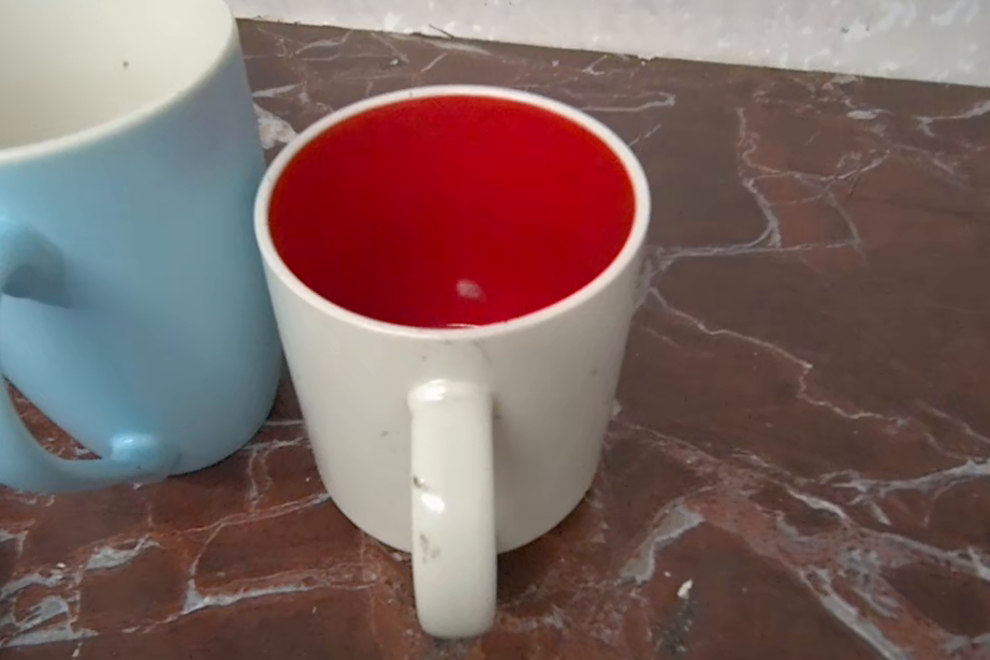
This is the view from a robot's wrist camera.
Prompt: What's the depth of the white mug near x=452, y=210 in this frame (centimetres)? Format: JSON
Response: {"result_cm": 19.8}

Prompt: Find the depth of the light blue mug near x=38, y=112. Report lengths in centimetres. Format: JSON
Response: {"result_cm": 18.7}

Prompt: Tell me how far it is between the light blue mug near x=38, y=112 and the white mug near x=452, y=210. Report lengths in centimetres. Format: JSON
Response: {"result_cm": 10.9}

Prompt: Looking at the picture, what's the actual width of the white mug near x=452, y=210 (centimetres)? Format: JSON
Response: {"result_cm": 7.4}

